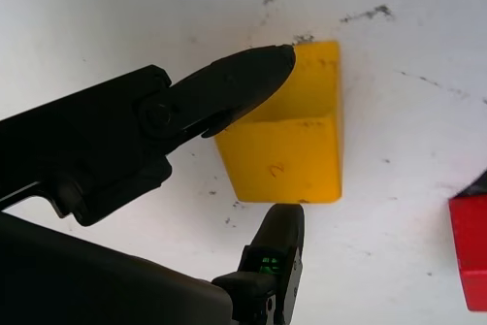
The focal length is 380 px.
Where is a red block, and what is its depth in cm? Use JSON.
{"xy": [476, 250], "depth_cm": 18.3}
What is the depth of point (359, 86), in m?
0.169
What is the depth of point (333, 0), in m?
0.144
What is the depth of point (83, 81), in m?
0.209
